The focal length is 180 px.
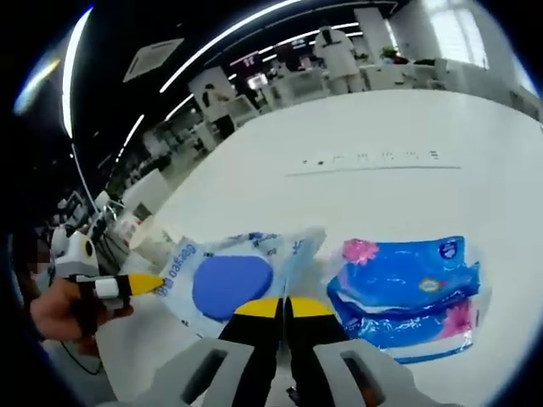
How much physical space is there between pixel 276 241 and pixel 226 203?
0.199 meters

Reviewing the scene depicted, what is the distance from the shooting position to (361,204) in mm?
201

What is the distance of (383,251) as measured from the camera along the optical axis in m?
0.145

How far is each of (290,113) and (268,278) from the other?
69.7 cm

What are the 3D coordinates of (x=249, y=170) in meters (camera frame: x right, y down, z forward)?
(-0.070, -0.096, 0.398)

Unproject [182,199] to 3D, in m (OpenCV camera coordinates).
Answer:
(-0.275, -0.035, 0.459)

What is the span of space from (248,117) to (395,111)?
2399 mm

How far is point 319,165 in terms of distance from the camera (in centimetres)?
29.6

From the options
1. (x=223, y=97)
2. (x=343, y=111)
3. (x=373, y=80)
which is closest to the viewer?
(x=343, y=111)

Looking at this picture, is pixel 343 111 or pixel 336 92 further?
pixel 336 92

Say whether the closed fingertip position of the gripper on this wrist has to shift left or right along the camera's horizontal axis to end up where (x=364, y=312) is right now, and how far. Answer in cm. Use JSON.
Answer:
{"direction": "right", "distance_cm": 5.1}

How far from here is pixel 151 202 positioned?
1.476 meters

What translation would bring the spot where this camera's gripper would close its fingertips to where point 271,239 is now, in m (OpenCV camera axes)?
(-0.018, -0.030, 0.036)

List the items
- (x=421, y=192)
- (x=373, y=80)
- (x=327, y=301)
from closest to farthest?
1. (x=327, y=301)
2. (x=421, y=192)
3. (x=373, y=80)

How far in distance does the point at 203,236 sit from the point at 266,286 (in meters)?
0.195

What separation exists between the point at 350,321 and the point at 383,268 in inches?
2.13

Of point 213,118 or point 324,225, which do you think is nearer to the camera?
point 324,225

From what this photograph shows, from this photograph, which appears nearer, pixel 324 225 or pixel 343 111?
pixel 324 225

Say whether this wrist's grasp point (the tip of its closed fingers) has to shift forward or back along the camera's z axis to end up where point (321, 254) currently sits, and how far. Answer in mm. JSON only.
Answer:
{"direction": "forward", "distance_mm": 50}

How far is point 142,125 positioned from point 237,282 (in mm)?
5511

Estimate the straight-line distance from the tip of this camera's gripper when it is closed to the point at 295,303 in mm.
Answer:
32

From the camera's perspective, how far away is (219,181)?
42.4 cm

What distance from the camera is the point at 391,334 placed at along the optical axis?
91 mm

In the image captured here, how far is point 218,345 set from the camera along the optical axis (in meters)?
0.052

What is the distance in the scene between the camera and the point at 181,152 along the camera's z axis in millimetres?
4147

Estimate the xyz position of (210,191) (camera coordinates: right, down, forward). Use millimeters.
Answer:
(-164, -50, 406)

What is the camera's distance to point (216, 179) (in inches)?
17.56
